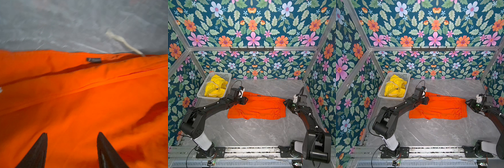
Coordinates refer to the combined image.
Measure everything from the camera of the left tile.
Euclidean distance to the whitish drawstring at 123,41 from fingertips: 0.297 meters.
